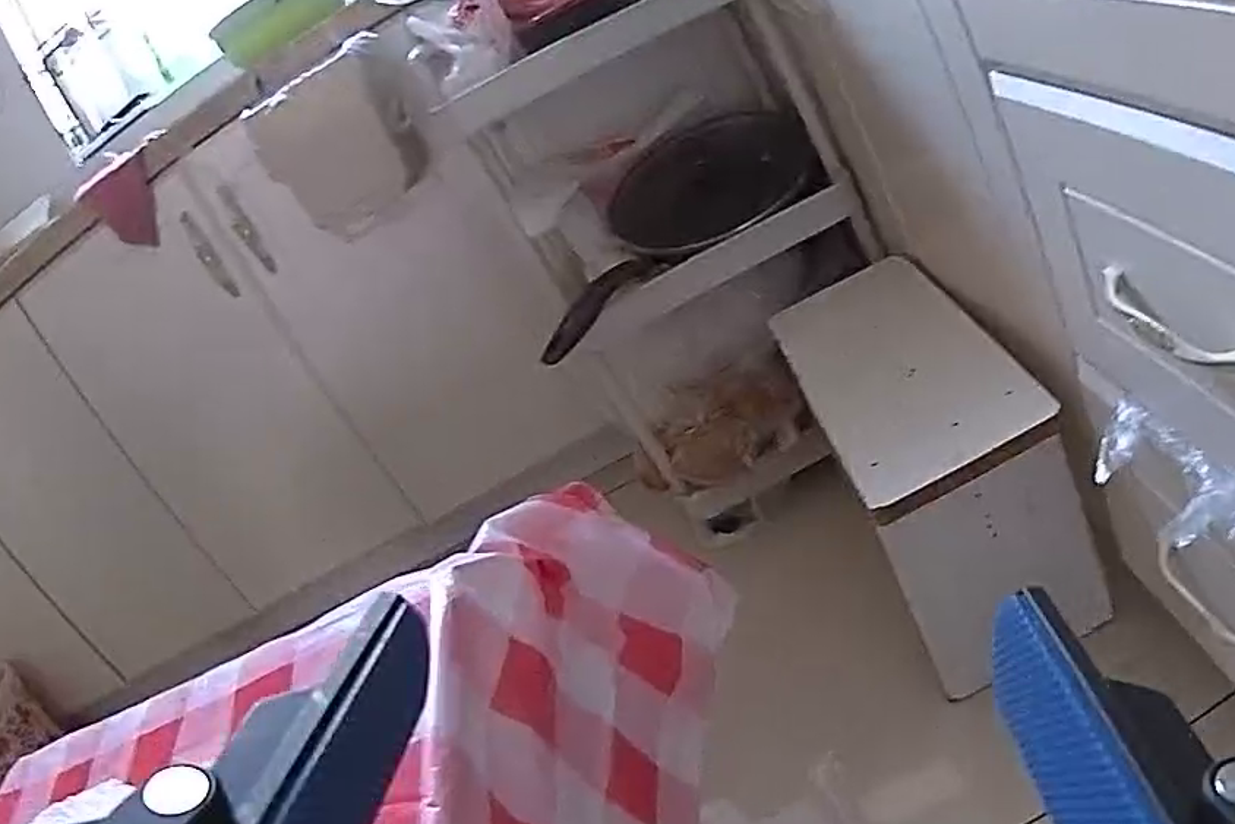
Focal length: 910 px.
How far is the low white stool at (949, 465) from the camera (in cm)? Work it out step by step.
Physical size: about 16.4 cm
Endpoints: (866, 506), (1059, 413)
Size in pixels = sqrt((1059 - 866)^2 + (506 - 413)^2) = 214 px
Depth = focal length * physical size / size in pixels = 910 * 16.4 / 214 = 69.7 cm
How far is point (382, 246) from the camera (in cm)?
113.9
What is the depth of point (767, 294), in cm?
106.3
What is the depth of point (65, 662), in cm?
130.2
